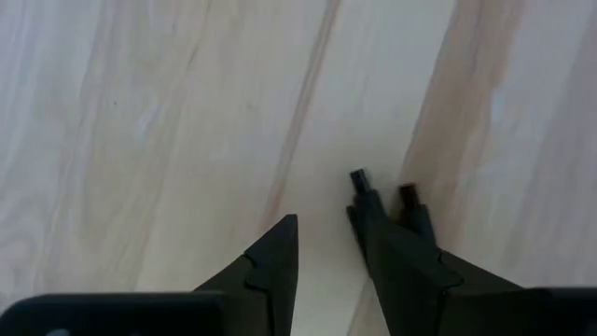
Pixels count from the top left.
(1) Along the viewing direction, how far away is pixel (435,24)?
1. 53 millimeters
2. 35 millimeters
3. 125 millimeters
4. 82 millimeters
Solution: 3.
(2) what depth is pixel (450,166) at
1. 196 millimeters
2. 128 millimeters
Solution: 2.
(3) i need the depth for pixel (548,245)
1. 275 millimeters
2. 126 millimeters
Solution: 2.
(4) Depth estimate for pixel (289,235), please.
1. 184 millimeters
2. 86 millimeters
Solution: 2.
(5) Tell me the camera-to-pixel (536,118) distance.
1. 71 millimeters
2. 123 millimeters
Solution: 2.
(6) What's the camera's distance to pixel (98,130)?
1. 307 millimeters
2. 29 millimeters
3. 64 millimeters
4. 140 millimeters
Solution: 4.
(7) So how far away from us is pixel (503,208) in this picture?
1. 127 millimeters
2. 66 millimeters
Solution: 1.
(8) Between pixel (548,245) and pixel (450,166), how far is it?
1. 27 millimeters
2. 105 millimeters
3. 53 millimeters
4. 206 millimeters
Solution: 3.
